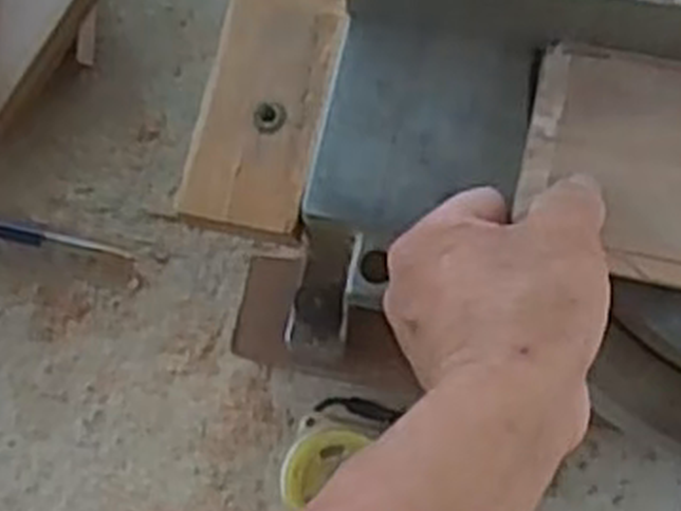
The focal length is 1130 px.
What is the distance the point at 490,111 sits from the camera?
517 millimetres

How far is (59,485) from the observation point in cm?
60.5

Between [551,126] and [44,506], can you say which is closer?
[551,126]

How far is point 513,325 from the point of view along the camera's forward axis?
0.396 meters

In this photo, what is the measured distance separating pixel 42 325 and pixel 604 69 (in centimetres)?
32.9

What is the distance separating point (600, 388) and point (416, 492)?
8.07 inches

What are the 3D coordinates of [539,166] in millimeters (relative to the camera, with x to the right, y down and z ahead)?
(85, -38, 494)

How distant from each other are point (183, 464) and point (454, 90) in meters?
0.244

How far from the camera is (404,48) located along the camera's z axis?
0.528 meters

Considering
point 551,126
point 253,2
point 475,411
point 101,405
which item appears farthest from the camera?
point 101,405

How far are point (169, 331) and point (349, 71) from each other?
7.16 inches

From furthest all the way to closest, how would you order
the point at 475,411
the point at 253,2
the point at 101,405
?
the point at 101,405 > the point at 253,2 > the point at 475,411

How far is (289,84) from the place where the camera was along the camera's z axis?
543mm

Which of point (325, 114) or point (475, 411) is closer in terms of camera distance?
point (475, 411)

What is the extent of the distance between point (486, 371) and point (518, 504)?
0.152ft

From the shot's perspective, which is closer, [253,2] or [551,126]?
[551,126]

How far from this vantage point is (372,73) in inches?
20.79

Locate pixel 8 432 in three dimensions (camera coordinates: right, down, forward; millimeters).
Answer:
(-182, 97, 614)

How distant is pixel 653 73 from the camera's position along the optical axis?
50.0 centimetres

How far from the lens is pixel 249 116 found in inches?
21.31

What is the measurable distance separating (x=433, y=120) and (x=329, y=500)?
0.752 ft

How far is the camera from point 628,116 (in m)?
0.495

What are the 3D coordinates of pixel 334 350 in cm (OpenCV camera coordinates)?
(-0.3, 4.7, 56.2)
